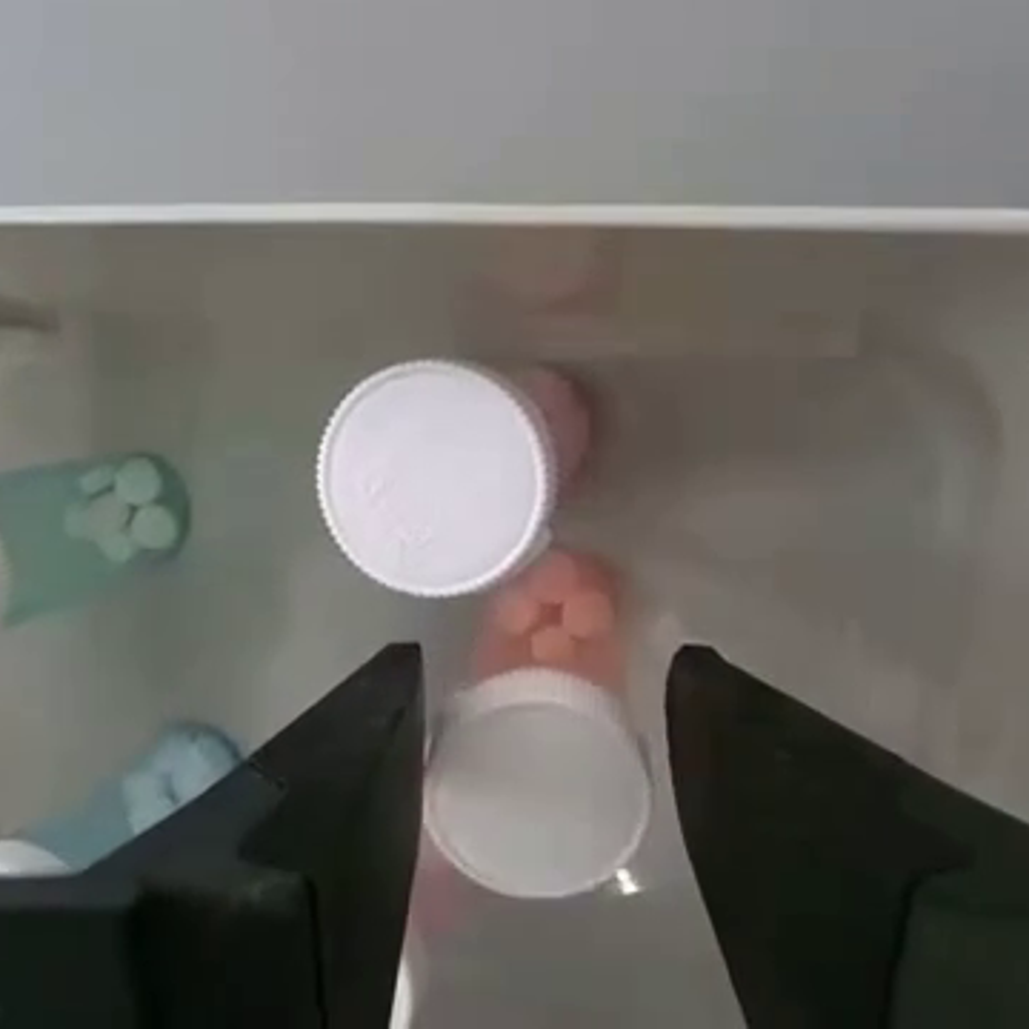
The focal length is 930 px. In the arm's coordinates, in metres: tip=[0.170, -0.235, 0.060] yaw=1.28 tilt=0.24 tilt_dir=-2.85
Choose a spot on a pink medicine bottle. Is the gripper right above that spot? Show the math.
Pink medicine bottle: pixel (530, 776)
Where the gripper would land: (548, 684)
Error right in the image ≈ -0.001 m
Error up in the image ≈ -0.007 m
Image right, in the arm's axes = (cos(yaw), sin(yaw)) = (cos(1.28), sin(1.28)) = (0.287, 0.958)
Image up, in the arm's axes = (-sin(yaw), cos(yaw)) = (-0.958, 0.287)
Move = error right × image right + error up × image up = -0.001 × (0.287, 0.958) + (-0.007) × (-0.958, 0.287) = (0.006, -0.003) m
Target = tip + move = (0.170, -0.235) + (0.006, -0.003) = (0.176, -0.238) m
Length of the move = √(0.006² + (-0.003)²) = 0.007 m
Lined up (within 0.02 m)? 0.007 < 0.02, so yes
